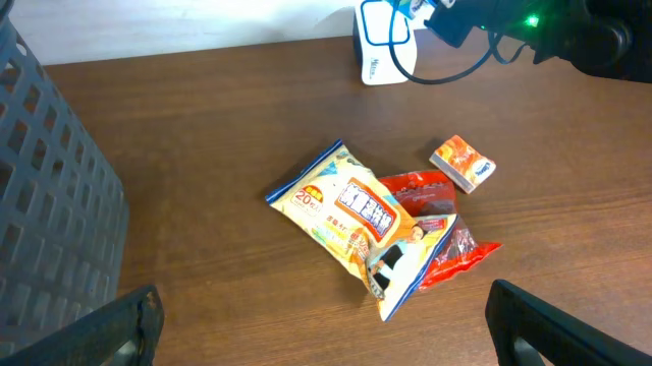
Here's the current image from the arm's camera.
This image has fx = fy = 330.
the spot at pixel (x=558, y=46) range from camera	27cm
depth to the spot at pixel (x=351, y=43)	62cm
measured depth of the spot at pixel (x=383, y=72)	55cm
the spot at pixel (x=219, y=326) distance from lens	37cm
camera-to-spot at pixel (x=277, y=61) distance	59cm
